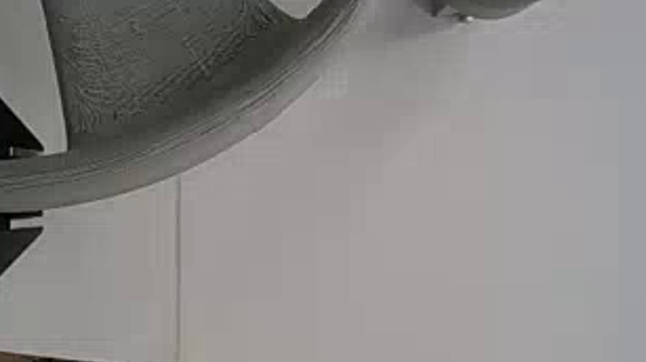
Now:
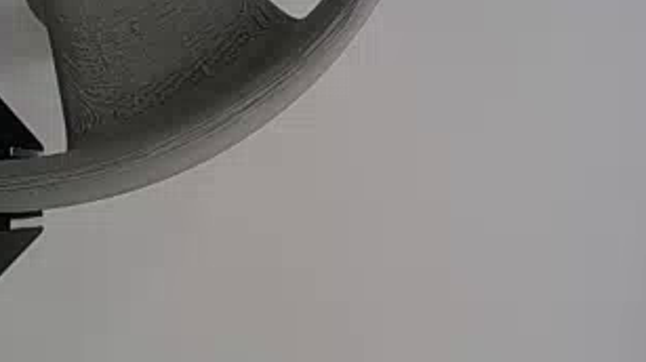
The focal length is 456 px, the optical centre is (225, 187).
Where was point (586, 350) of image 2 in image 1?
out of view
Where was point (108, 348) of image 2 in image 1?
[454, 355]
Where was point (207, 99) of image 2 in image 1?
moved
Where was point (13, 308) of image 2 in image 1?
[348, 311]
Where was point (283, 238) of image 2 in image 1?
out of view
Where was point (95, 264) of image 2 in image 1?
[442, 263]
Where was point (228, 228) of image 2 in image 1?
[603, 221]
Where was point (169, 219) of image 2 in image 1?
[530, 213]
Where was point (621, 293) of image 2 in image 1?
out of view
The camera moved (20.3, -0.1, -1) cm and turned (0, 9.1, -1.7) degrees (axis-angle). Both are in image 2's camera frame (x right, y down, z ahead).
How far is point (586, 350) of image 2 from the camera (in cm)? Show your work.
Same point in image 1: out of view, so can't triangulate
Depth by eye ≈ 35.3 cm
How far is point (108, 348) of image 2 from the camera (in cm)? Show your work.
Same point in image 1: (454, 355)
Lens distortion: small
With the camera's turn undone = (454, 355) rotated by (0, -9.1, 1.7) degrees = (365, 350)
Disparity in x = 365 − 108 = 257 px
Pixels from centre = 365 − 225 = 140 px
Depth = (focal length × move right − pixels from centre × move ahead) ÷ disparity = (456 × 20.3 − 140 × (-1)) ÷ 257 = (9256.8 − (-140)) ÷ 257 = 9396.8 ÷ 257 = 36.6 cm
